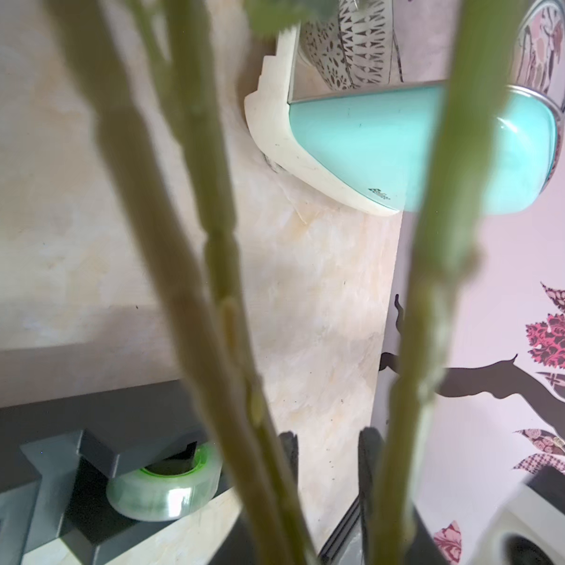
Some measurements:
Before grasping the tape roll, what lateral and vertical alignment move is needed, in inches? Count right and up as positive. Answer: [-2.9, -2.1]
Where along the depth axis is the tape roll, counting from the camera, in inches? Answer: 5.3
